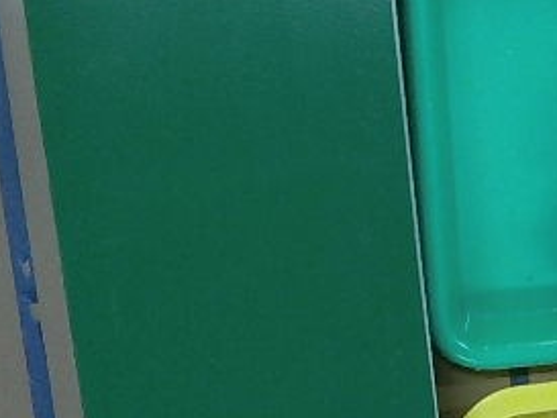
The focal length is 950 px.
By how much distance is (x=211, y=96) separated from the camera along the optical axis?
40.0 cm

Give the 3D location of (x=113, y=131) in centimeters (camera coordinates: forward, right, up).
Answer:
(40.5, -6.7, 3.2)

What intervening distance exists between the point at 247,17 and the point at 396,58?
64 mm

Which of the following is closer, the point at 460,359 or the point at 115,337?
the point at 115,337

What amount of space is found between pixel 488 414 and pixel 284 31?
0.675ft

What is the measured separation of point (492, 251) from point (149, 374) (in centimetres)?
17.6

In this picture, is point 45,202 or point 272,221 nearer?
point 272,221

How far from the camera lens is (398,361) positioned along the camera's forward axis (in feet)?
1.337

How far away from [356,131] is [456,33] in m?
0.095

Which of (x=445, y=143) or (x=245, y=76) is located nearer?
(x=245, y=76)

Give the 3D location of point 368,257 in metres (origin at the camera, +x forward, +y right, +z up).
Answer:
(0.403, 0.038, -0.021)

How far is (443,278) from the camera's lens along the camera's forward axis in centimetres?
45.1

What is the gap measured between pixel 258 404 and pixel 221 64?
0.478ft

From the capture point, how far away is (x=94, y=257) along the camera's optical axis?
41.1cm

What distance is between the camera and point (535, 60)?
454 mm

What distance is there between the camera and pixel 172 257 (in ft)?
1.342

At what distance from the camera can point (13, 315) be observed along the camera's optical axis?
487 mm

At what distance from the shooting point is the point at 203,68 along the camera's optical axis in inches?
15.72

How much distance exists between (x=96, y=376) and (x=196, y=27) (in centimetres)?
15.2

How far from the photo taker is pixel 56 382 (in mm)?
489

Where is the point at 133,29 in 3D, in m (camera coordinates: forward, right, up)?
(0.399, -0.059, 0.074)
